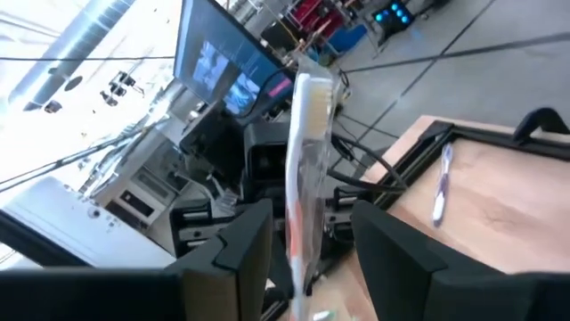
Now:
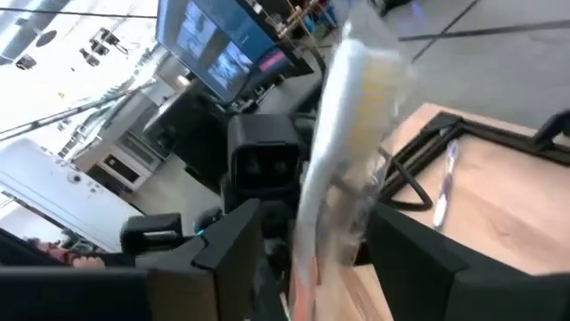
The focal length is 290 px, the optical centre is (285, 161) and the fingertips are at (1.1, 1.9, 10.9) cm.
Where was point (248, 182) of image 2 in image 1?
[261, 174]
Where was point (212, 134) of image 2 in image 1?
[232, 143]
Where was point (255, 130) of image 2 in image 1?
[264, 134]
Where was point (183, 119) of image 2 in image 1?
[211, 129]
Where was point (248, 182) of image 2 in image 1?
[260, 174]
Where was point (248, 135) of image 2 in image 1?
[258, 138]
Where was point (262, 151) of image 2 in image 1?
[270, 149]
